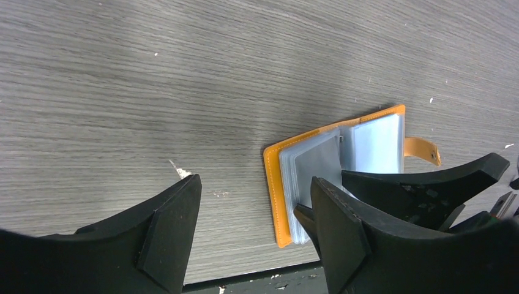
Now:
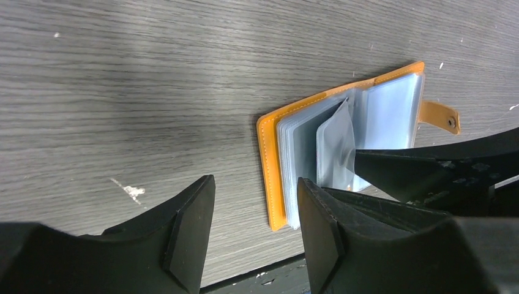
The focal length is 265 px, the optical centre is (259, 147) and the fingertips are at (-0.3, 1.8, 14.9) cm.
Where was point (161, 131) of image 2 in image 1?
[209, 128]
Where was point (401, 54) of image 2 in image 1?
[394, 88]
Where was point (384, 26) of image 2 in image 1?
[379, 65]
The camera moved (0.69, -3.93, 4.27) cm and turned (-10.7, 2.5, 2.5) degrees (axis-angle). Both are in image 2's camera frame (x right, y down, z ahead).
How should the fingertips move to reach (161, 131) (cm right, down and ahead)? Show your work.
Same point in image 1: (209, 128)
Lens distortion: small
With the camera's turn undone = (209, 128) rotated by (10.7, -2.5, -2.5) degrees = (193, 79)
Parallax in y = 79 − 131 = -52 px
Pixels from centre = 79 − 147 = -68 px
Depth = (focal length × move down − pixels from centre × move ahead) ÷ parallax = (265 × (-3.93) − (-68) × 4.27) ÷ (-52) = (-1041.45 − (-290.36)) ÷ (-52) = -751.09 ÷ (-52) = 14.4 cm
Right of the camera = (x − centre x) × depth ÷ focal length = (161 − 259) × 14.4 ÷ 265 = -5.3 cm
Down from the camera = (y − centre y) × depth ÷ focal length = (131 − 147) × 14.4 ÷ 265 = -0.9 cm
Offset = (right, down, depth) − fingertips = (-5.3, -0.9, 14.4) − (-0.3, 1.8, 14.9) = (-5.0, -2.7, -0.5) cm
Is that point where the fingertips would close? no
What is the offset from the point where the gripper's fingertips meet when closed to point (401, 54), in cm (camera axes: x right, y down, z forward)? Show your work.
Same point in image 1: (394, 88)
Lens distortion: small
With the camera's turn undone = (394, 88) rotated by (10.7, -2.5, -2.5) degrees = (384, 29)
Parallax in y = 29 − 54 = -25 px
Pixels from centre = 29 − 147 = -118 px
Depth = (focal length × move down − pixels from centre × move ahead) ÷ parallax = (265 × (-3.93) − (-118) × 4.27) ÷ (-25) = (-1041.45 − (-503.86)) ÷ (-25) = -537.59 ÷ (-25) = 21.5 cm
Right of the camera ≈ 11.7 cm
Down from the camera ≈ -7.6 cm
Offset = (right, down, depth) − fingertips = (11.7, -7.6, 21.5) − (-0.3, 1.8, 14.9) = (12.0, -9.4, 6.6) cm
Is that point where the fingertips would close? no
